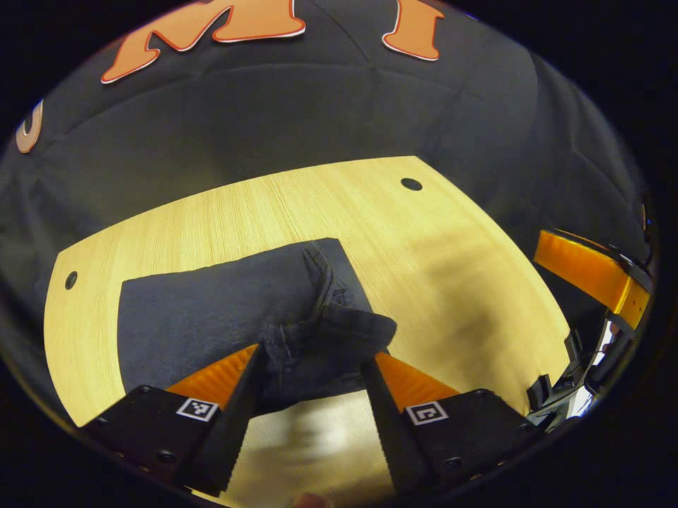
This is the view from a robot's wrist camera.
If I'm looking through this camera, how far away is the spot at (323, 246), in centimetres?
34.4
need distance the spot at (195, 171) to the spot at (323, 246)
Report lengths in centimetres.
34.9
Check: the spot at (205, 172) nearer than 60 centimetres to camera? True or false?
True.
